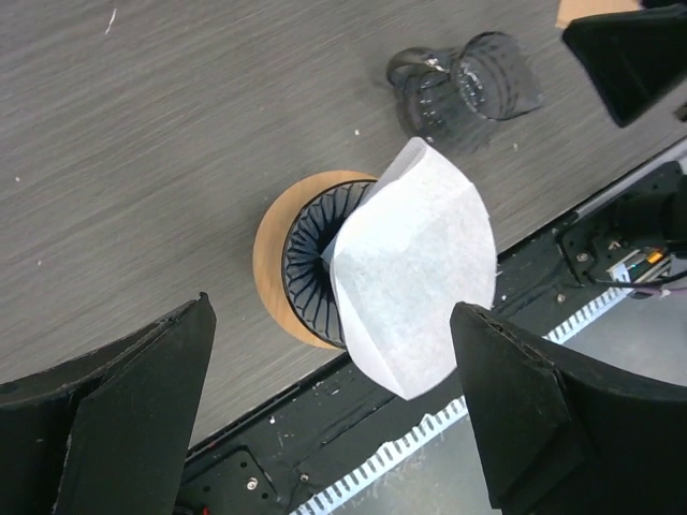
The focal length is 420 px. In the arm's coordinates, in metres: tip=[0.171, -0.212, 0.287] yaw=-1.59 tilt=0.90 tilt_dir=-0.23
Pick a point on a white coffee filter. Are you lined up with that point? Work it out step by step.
White coffee filter: at (419, 268)
Spot straight below the gripper: (300, 293)
Offset right in the picture ≈ 0.054 m
Offset up in the picture ≈ 0.013 m
Picture right, in the arm's axes = (cos(yaw), sin(yaw)) = (cos(-1.59), sin(-1.59)) = (-0.019, -1.000)
Picture up, in the arm's axes = (-sin(yaw), cos(yaw)) = (1.000, -0.019)
Move = offset right · picture right + offset up · picture up = 0.054 · (-0.019, -1.000) + 0.013 · (1.000, -0.019) = (0.012, -0.054) m
New position = tip + move = (0.171, -0.212) + (0.012, -0.054) = (0.183, -0.266) m
Distance to move = √(0.012² + (-0.054)²) = 0.055 m
Lined up (within 0.02 m)? 0.055 ≥ 0.02, so no
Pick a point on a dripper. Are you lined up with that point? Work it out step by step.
Dripper: at (306, 268)
Spot straight below the gripper: (300, 293)
Offset right in the picture ≈ 0.005 m
Offset up in the picture ≈ 0.013 m
Picture right, in the arm's axes = (cos(yaw), sin(yaw)) = (cos(-1.59), sin(-1.59)) = (-0.019, -1.000)
Picture up, in the arm's axes = (-sin(yaw), cos(yaw)) = (1.000, -0.019)
Move = offset right · picture right + offset up · picture up = 0.005 · (-0.019, -1.000) + 0.013 · (1.000, -0.019) = (0.013, -0.005) m
New position = tip + move = (0.171, -0.212) + (0.013, -0.005) = (0.184, -0.217) m
Distance to move = √(0.013² + (-0.005)²) = 0.014 m
Lined up (within 0.02 m)? 0.014 < 0.02, so yes
